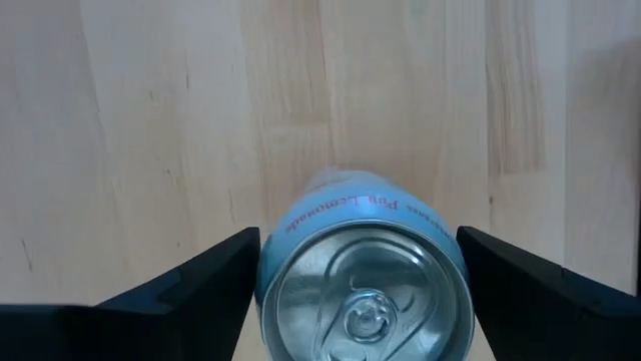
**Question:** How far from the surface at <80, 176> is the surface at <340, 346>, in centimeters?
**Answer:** I get 20.0 centimeters.

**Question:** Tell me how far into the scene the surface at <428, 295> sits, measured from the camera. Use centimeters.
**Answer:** 8.8 centimeters from the camera.

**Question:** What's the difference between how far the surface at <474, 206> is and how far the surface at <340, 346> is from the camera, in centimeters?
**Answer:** Roughly 11.1 centimeters.

